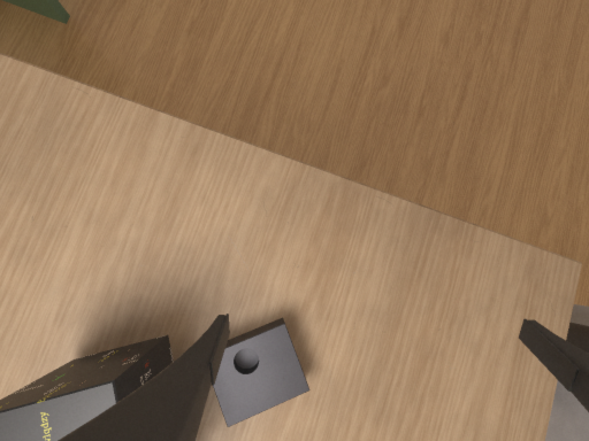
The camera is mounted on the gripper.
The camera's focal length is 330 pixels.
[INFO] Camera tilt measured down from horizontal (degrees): 81
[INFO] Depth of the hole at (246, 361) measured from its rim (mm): 12
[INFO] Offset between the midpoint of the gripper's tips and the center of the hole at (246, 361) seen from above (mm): 68
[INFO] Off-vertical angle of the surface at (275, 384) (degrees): 90
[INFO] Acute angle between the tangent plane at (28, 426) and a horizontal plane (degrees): 0
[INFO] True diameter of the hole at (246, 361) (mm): 18
